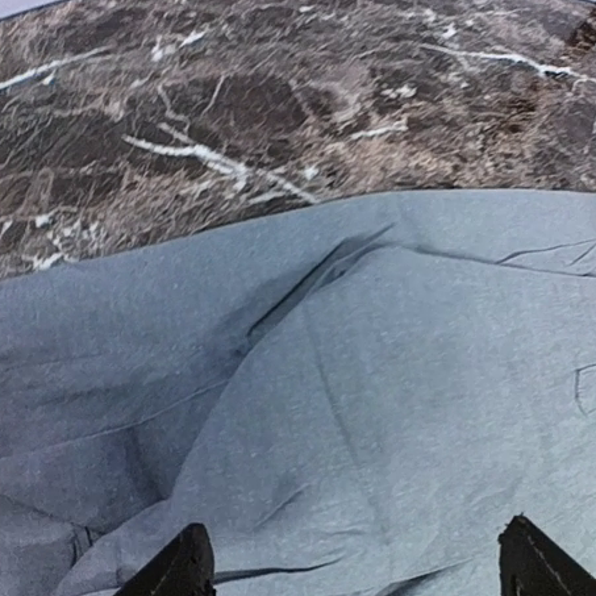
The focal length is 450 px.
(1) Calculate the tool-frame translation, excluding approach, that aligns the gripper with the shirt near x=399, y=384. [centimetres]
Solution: Go 2.2 cm to the right and 3.8 cm down.
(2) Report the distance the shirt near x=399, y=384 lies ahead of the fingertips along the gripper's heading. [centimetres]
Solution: 12.4 cm along the approach axis.
